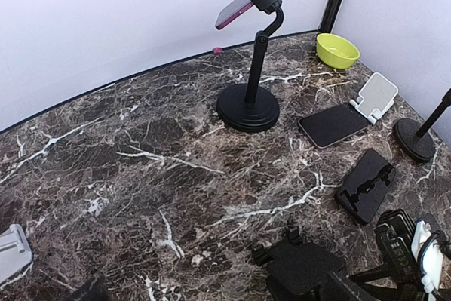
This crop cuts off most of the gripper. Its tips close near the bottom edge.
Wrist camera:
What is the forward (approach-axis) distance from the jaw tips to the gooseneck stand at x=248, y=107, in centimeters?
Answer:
36.7 centimeters
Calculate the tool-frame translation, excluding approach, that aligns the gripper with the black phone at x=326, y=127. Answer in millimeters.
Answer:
right: 202 millimeters, down: 42 millimeters
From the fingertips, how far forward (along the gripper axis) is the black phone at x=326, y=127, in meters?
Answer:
0.351 meters
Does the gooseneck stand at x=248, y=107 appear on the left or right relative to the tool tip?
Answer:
right
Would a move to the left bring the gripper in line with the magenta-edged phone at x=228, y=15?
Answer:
nope
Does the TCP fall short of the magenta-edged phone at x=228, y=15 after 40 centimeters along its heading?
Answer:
nope
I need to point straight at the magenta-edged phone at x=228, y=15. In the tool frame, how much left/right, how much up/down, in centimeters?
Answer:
right: 1.8 centimeters, up: 12.9 centimeters
